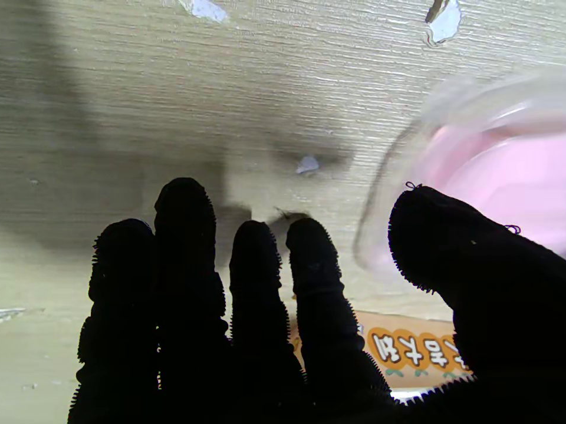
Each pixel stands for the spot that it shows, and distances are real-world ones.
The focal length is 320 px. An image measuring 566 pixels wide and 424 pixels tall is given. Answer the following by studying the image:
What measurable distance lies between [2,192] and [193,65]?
0.289 ft

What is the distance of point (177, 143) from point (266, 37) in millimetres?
45

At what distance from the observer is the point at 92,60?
0.086m

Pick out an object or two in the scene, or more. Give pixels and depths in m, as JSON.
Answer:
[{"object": "lid", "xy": [557, 176], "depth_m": 0.136}]

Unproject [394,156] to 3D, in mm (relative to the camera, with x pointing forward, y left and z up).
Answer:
(120, -42, 21)

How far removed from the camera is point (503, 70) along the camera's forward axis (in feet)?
0.321

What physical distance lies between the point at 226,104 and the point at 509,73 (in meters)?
0.088

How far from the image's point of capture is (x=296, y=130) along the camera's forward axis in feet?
0.355

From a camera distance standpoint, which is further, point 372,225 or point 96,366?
point 372,225

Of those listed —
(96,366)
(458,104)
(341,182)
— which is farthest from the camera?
(341,182)

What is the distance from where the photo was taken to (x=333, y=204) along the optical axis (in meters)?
0.137

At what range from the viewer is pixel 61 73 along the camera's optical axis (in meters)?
0.088

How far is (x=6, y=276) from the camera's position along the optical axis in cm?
15.5

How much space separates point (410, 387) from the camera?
190 millimetres

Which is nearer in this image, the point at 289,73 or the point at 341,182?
the point at 289,73

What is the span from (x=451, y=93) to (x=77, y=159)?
4.92 inches

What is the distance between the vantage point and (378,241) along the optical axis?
0.528 ft

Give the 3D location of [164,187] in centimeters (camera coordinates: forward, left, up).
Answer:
(11.1, 4.0, 0.8)
